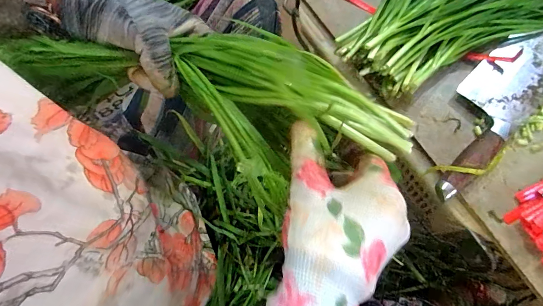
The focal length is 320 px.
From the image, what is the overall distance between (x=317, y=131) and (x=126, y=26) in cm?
17.8

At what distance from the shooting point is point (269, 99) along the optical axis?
234mm

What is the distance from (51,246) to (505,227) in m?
0.43

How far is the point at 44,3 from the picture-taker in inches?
11.24

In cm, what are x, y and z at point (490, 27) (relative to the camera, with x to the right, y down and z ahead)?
(30.0, -17.2, 41.1)

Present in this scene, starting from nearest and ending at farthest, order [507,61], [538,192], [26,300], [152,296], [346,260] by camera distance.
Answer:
[346,260], [26,300], [152,296], [538,192], [507,61]

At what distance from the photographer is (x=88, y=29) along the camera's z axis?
29.5 cm

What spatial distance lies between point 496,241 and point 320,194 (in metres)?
0.28

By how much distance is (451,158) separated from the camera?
378 millimetres

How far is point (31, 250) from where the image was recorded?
21.0 cm

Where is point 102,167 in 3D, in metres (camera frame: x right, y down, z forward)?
(-0.144, 0.012, 0.282)

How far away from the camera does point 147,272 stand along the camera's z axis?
283 mm

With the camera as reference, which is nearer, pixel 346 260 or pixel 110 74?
pixel 346 260

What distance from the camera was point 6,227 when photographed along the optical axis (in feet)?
0.65

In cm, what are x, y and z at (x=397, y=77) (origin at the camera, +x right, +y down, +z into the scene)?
(16.2, -9.6, 39.3)

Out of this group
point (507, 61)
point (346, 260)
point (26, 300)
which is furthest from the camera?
point (507, 61)

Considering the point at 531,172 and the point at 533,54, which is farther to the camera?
the point at 533,54

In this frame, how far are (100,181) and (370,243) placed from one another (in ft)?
0.72

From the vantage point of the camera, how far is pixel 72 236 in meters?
0.23

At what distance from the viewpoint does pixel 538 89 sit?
39.0 cm

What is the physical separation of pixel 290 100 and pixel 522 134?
0.34 meters

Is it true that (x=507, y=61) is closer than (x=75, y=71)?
No

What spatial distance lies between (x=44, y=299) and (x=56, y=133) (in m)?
0.12
